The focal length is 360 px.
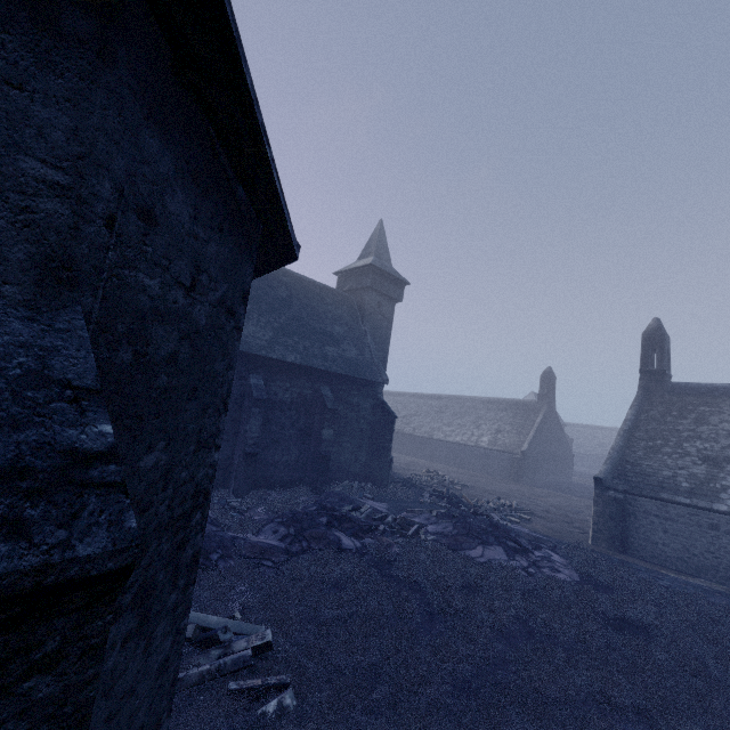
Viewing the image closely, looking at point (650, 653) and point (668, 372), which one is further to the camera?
point (668, 372)

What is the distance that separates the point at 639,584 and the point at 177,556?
50.3 ft

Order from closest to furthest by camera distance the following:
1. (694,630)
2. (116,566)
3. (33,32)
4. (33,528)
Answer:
1. (33,528)
2. (116,566)
3. (33,32)
4. (694,630)

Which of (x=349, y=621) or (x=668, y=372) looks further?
(x=668, y=372)

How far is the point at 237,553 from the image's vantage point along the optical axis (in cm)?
1027

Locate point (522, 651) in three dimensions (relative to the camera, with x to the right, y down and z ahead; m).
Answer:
(3.32, 6.04, 7.68)

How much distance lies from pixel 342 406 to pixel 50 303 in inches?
799

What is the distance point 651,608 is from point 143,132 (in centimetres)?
1560

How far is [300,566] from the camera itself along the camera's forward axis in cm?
1033

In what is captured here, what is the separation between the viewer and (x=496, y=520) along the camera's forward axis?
57.7ft

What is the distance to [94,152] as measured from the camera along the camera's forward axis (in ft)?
7.43

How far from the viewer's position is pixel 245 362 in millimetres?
18156

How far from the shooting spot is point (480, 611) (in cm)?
927

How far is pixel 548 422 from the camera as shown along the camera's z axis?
41.4 meters

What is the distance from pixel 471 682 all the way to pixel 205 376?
760cm

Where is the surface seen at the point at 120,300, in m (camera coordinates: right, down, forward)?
(-1.80, -0.47, 2.69)

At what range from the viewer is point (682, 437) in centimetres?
1856

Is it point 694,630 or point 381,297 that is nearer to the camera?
point 694,630

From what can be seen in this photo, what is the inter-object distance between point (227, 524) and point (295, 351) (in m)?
9.65

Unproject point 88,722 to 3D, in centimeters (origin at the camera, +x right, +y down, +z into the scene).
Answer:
(-116, 151, 154)

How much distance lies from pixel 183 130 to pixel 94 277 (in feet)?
5.46

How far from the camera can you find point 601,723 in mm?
5840

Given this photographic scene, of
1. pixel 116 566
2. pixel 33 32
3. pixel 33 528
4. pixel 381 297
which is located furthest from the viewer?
pixel 381 297
